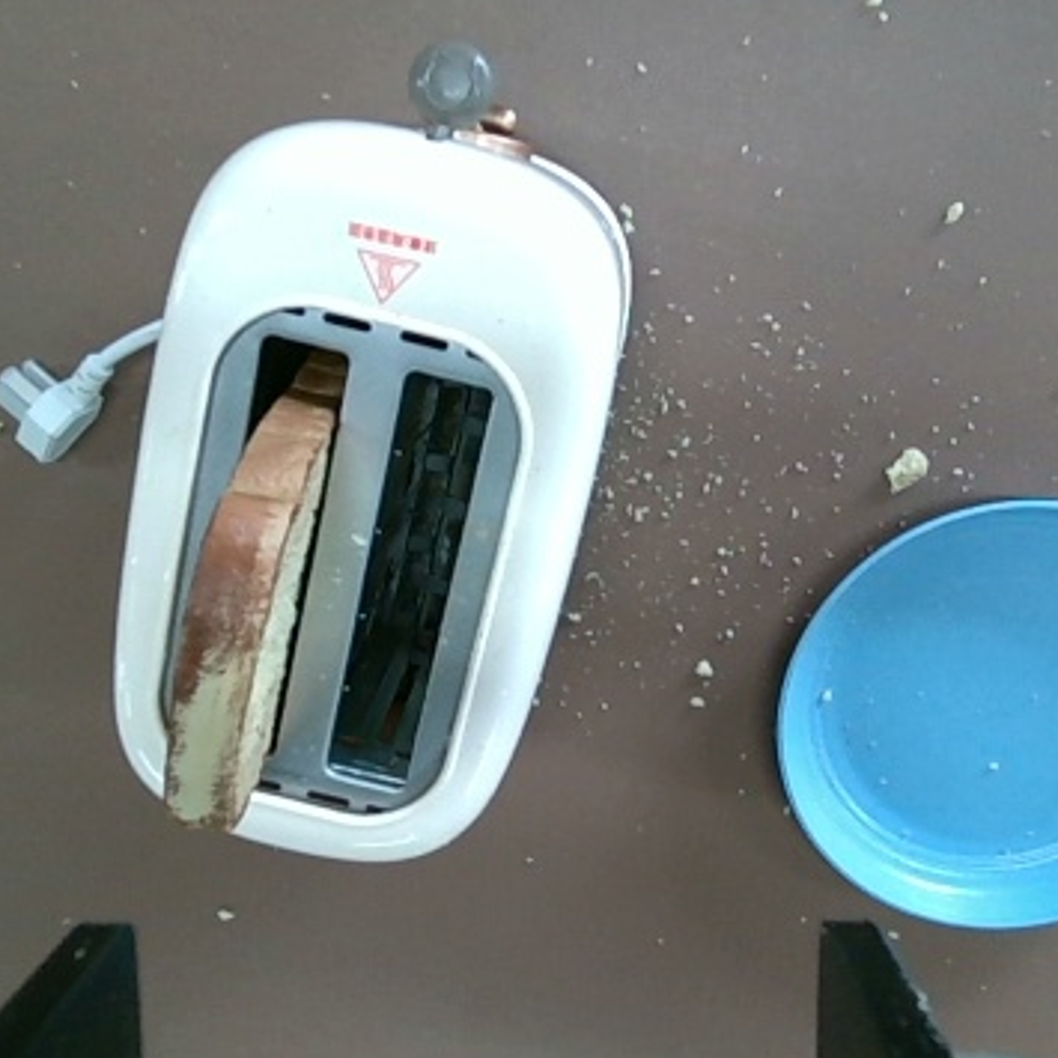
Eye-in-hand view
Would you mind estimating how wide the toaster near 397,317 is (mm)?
126
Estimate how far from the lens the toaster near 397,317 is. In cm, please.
31.2
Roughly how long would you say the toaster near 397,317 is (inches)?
9.5
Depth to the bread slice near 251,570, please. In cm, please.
26.6
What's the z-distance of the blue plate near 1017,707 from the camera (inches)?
19.7
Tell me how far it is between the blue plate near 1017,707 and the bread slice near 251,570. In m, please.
0.366
